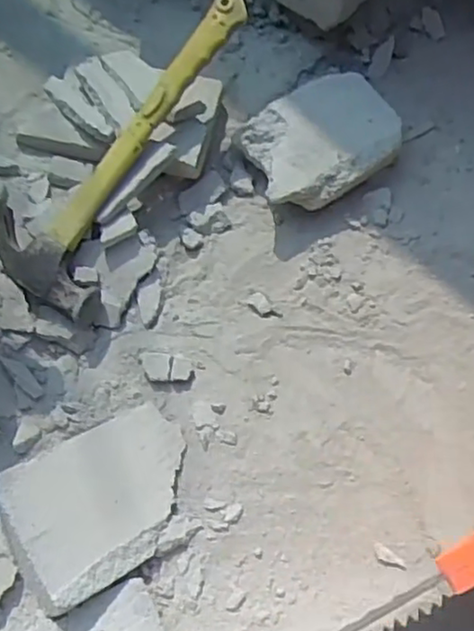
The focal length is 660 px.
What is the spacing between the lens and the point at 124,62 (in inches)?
22.53

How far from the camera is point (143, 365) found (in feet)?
1.646

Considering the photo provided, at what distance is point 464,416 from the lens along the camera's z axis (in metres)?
0.520

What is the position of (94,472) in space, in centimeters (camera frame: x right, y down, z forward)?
(-9.9, 11.0, 45.5)

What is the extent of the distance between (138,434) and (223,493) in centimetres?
7.6

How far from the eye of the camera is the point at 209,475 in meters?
0.486

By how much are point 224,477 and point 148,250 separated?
0.617 ft

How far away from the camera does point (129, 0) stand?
661mm

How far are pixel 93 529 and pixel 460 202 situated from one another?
423 millimetres

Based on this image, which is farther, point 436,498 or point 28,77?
point 28,77

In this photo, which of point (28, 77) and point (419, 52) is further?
point (419, 52)

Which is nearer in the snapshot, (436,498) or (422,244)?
(436,498)

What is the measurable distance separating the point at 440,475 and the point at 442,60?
1.331ft

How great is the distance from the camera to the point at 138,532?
44.5 centimetres

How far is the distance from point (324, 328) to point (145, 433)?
169mm

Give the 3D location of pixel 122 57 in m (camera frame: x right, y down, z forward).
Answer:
(-0.099, -0.223, 0.575)

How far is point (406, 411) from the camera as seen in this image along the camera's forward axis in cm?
51.9

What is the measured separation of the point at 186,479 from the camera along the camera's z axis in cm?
48.1

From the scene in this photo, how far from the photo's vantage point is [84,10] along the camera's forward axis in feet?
2.132

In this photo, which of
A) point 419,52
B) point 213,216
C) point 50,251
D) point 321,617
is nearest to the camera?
point 321,617

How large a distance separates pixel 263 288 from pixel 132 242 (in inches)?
4.45

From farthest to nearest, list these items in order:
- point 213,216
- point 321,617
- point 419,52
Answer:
point 419,52, point 213,216, point 321,617

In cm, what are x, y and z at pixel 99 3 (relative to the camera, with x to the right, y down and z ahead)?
(-13.5, -30.5, 65.1)
